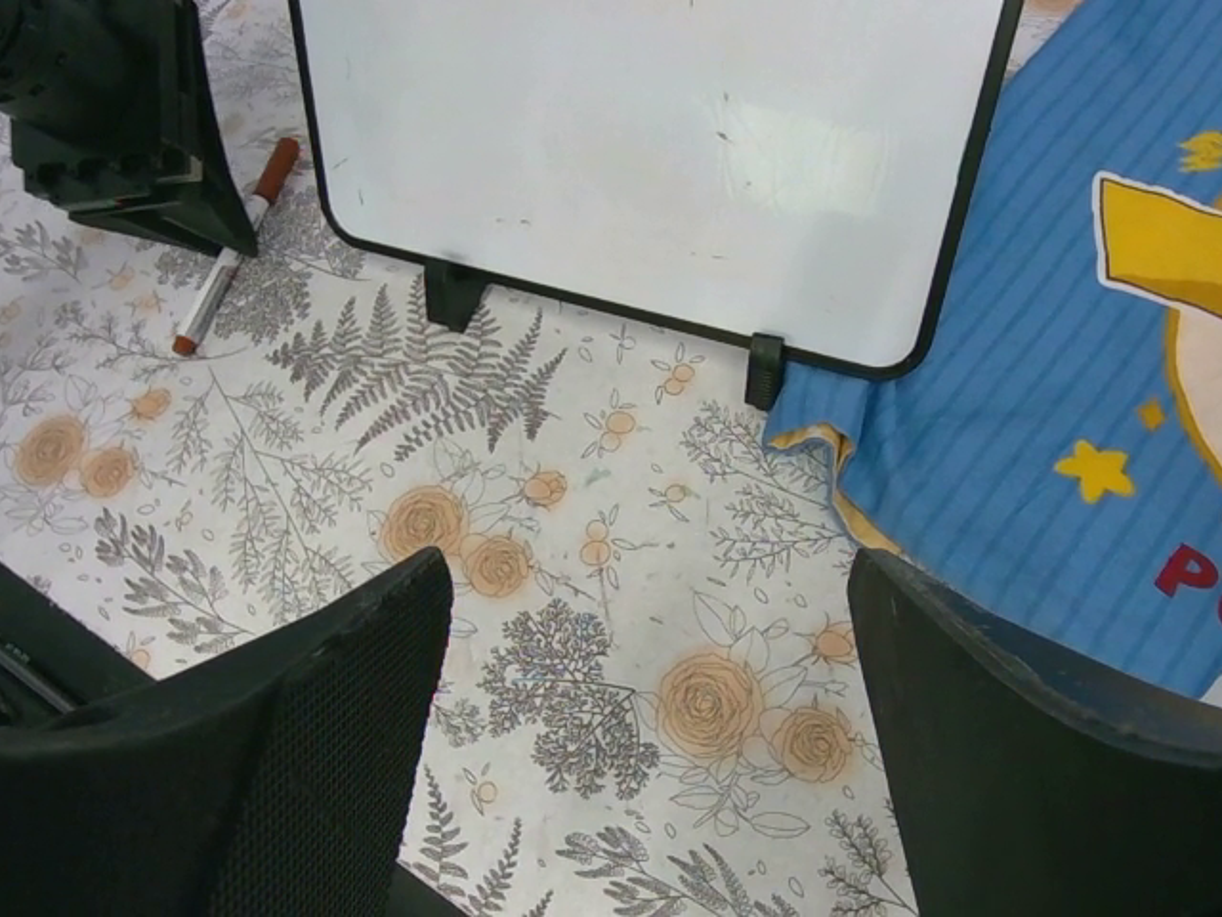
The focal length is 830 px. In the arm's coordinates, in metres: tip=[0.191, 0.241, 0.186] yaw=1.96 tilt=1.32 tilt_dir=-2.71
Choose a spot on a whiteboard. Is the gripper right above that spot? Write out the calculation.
Whiteboard: at (686, 161)
Spot straight below the gripper: (740, 717)
Offset right in the image ≈ -0.005 m
Offset up in the image ≈ 0.193 m
Image right, in the arm's axes = (cos(yaw), sin(yaw)) = (cos(1.96), sin(1.96)) = (-0.379, 0.925)
Image up, in the arm's axes = (-sin(yaw), cos(yaw)) = (-0.925, -0.379)
Move = offset right × image right + offset up × image up = -0.005 × (-0.379, 0.925) + 0.193 × (-0.925, -0.379) = (-0.177, -0.078) m
Goal = tip + move = (0.191, 0.241) + (-0.177, -0.078) = (0.014, 0.163) m
Distance to move = √((-0.177)² + (-0.078)²) = 0.193 m
Lined up (within 0.02 m)? 0.193 ≥ 0.02, so no
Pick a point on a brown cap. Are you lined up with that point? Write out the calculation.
Brown cap: at (281, 163)
Spot straight below the gripper: (740, 717)
Offset right in the image ≈ -0.248 m
Offset up in the image ≈ 0.312 m
Image right, in the arm's axes = (cos(yaw), sin(yaw)) = (cos(1.96), sin(1.96)) = (-0.379, 0.925)
Image up, in the arm's axes = (-sin(yaw), cos(yaw)) = (-0.925, -0.379)
Move = offset right × image right + offset up × image up = -0.248 × (-0.379, 0.925) + 0.312 × (-0.925, -0.379) = (-0.195, -0.348) m
Goal = tip + move = (0.191, 0.241) + (-0.195, -0.348) = (-0.004, -0.107) m
Distance to move = √((-0.195)² + (-0.348)²) = 0.399 m
Lined up (within 0.02 m)? 0.399 ≥ 0.02, so no
